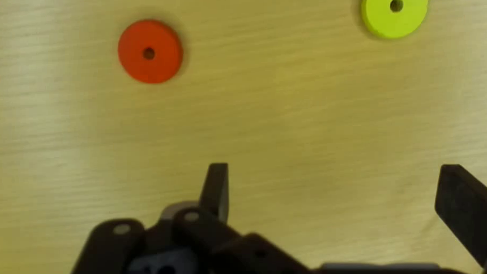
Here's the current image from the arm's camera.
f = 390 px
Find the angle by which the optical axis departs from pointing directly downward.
Approx. 20°
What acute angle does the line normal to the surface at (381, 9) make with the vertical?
Approx. 3°
